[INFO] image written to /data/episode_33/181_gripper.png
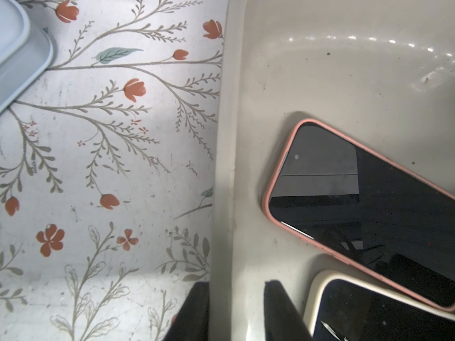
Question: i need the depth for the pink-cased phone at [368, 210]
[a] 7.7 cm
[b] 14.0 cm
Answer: [b] 14.0 cm

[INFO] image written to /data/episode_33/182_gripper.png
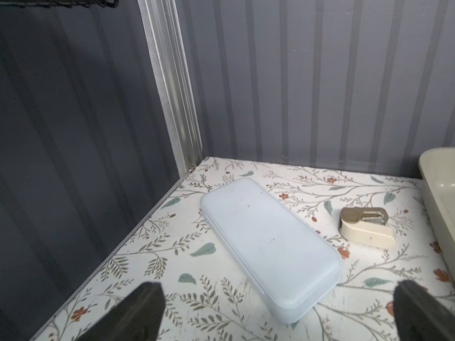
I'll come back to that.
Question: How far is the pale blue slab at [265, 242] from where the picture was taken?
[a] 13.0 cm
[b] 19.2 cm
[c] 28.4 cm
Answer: [c] 28.4 cm

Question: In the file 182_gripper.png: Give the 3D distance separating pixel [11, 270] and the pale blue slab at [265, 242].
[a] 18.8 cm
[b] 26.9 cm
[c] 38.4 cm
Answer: [b] 26.9 cm

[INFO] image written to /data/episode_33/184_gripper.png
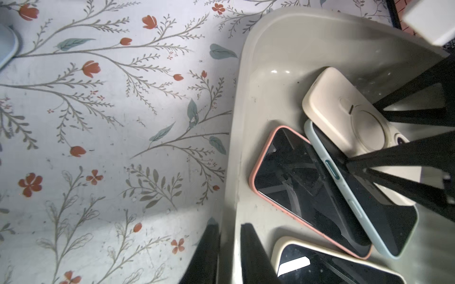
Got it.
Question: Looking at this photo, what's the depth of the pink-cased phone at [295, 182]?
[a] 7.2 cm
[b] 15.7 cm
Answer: [b] 15.7 cm

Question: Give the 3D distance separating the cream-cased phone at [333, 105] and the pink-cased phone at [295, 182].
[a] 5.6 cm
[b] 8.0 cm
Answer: [b] 8.0 cm

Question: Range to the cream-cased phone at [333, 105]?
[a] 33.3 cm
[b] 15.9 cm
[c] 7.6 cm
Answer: [b] 15.9 cm

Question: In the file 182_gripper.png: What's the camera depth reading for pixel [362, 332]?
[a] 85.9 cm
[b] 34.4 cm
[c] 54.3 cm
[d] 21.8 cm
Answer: [d] 21.8 cm

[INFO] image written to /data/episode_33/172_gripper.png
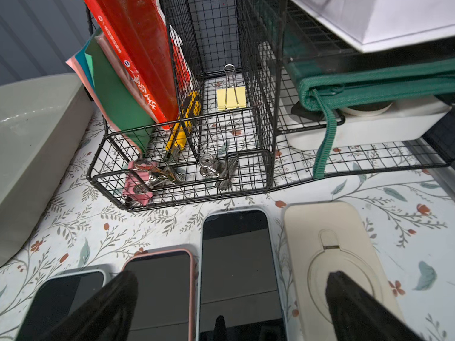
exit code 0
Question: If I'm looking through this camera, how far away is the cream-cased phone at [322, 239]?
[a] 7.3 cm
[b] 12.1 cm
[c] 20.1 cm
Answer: [c] 20.1 cm

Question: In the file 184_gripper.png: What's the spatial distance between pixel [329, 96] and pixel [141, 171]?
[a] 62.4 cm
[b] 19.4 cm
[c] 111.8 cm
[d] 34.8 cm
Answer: [b] 19.4 cm

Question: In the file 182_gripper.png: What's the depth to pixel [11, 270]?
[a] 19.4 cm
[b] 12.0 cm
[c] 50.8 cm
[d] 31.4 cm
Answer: [d] 31.4 cm

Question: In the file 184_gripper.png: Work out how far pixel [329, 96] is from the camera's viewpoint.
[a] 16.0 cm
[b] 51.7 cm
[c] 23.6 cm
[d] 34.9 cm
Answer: [a] 16.0 cm

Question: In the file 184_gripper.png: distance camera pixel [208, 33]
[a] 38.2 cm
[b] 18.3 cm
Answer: [b] 18.3 cm

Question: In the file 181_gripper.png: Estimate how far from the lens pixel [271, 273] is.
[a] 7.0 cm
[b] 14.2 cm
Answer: [b] 14.2 cm

